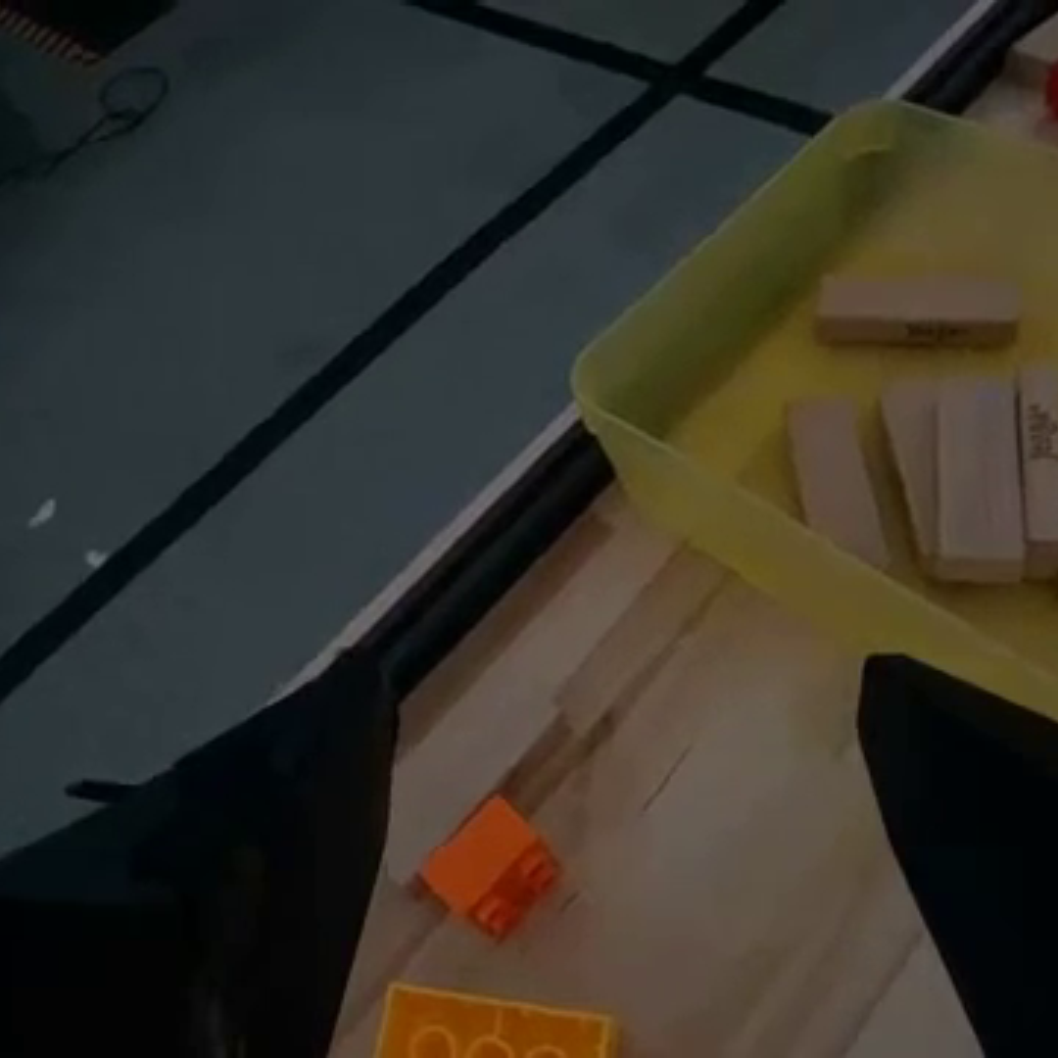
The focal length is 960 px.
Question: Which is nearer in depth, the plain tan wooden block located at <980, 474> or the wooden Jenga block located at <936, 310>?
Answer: plain tan wooden block

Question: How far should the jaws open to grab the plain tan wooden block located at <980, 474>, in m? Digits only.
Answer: 0.025

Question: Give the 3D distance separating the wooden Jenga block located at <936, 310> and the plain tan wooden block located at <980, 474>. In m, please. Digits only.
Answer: 0.092

